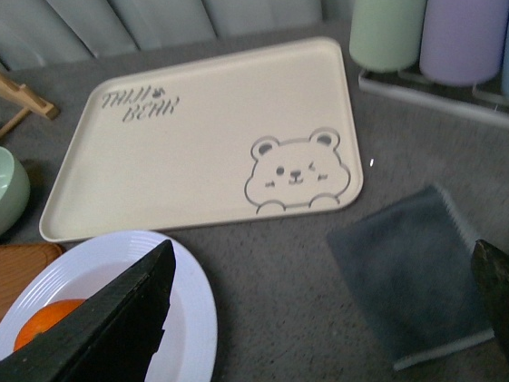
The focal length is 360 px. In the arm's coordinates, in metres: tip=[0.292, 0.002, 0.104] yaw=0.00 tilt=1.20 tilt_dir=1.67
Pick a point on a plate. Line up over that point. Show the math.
Plate: pixel (89, 266)
Where the gripper would land: (363, 376)
Error right in the picture ≈ -0.260 m
Error up in the picture ≈ 0.099 m
Picture right, in the arm's axes = (cos(yaw), sin(yaw)) = (cos(0.00), sin(0.00)) = (1.000, 0.000)
Picture up, in the arm's axes = (-sin(yaw), cos(yaw)) = (0.000, 1.000)
Move = error right × picture right + error up × picture up = -0.260 × (1.000, 0.000) + 0.099 × (0.000, 1.000) = (-0.260, 0.099) m
Goal = tip + move = (0.292, 0.002) + (-0.260, 0.099) = (0.032, 0.101) m
Length of the move = √((-0.260)² + 0.099²) = 0.278 m
Already lined up (within 0.02 m)? 0.278 ≥ 0.02, so no
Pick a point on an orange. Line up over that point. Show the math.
Orange: pixel (53, 313)
Where the gripper would land: (363, 376)
Error right in the picture ≈ -0.249 m
Error up in the picture ≈ 0.043 m
Picture right, in the arm's axes = (cos(yaw), sin(yaw)) = (cos(0.00), sin(0.00)) = (1.000, 0.000)
Picture up, in the arm's axes = (-sin(yaw), cos(yaw)) = (0.000, 1.000)
Move = error right × picture right + error up × picture up = -0.249 × (1.000, 0.000) + 0.043 × (0.000, 1.000) = (-0.249, 0.043) m
Goal = tip + move = (0.292, 0.002) + (-0.249, 0.043) = (0.043, 0.045) m
Length of the move = √((-0.249)² + 0.043²) = 0.253 m
Already lined up (within 0.02 m)? 0.253 ≥ 0.02, so no
